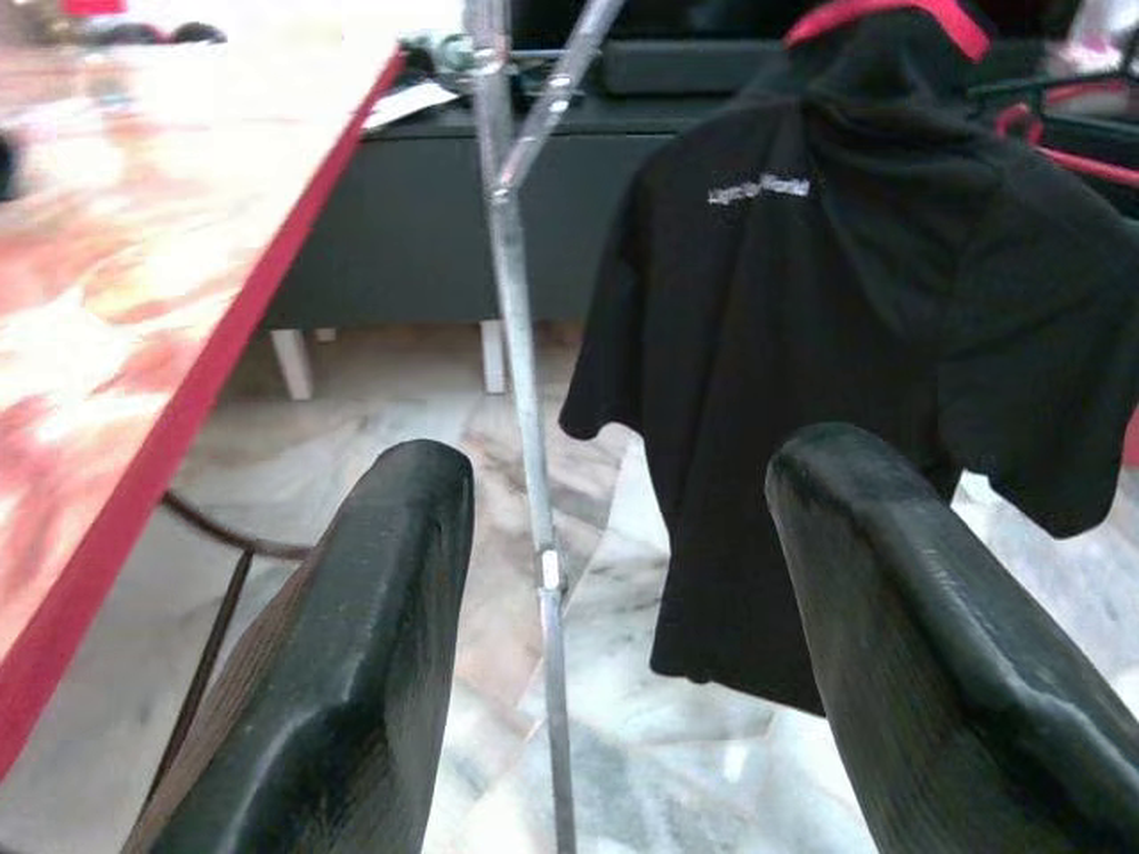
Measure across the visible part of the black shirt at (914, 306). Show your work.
Real size ≈ 42.1 cm
Endpoints: (653, 486), (1086, 189)
Size in the image = √((1086 − 653)² + (486 − 189)²) = 525 px
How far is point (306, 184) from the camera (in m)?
0.474
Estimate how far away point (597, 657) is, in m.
0.997
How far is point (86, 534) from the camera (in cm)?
21.8
